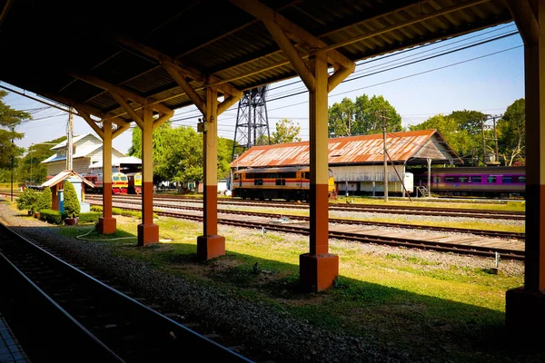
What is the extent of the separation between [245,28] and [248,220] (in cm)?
1323

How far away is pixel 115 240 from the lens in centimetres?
1502

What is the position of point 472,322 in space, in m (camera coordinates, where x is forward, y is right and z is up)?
(6.16, 2.87, -2.03)

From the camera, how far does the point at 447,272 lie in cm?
995

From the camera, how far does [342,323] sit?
6238 mm

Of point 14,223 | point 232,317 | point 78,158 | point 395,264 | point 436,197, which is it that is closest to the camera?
point 232,317

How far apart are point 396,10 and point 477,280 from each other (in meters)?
5.87

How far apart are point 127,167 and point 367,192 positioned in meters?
31.6

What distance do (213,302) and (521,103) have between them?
70.8 m

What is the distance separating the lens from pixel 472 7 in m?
6.70

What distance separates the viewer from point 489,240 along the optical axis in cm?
1341

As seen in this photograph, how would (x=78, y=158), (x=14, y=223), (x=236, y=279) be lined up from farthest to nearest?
(x=78, y=158), (x=14, y=223), (x=236, y=279)

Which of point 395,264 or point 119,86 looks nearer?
point 395,264

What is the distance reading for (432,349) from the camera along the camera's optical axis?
5.24 meters

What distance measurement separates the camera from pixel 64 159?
2530 inches

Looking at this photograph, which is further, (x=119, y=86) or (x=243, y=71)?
(x=119, y=86)

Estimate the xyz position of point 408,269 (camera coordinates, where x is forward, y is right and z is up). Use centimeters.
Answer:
(1029, 325, -212)

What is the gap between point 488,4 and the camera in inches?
258

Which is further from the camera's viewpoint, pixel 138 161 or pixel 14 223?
pixel 138 161

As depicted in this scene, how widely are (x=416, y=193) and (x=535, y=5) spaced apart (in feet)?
127

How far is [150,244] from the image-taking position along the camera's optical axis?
13703 mm

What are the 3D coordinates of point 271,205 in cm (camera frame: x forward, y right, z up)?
(2938, -9, -165)

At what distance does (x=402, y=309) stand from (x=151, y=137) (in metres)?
9.87
